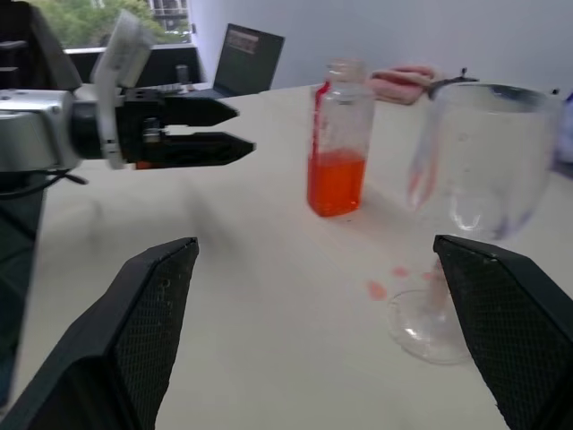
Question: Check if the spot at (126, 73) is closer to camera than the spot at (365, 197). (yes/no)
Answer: Yes.

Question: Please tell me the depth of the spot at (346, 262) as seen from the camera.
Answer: Approximately 32.8 cm.

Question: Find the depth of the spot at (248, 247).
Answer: Approximately 34.2 cm.

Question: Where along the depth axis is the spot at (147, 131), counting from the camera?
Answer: Approximately 28.4 cm.

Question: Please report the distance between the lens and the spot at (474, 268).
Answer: Approximately 8.4 cm.

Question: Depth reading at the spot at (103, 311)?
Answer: Approximately 6.3 cm.

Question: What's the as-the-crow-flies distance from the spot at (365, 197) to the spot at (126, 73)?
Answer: Approximately 28.1 cm.

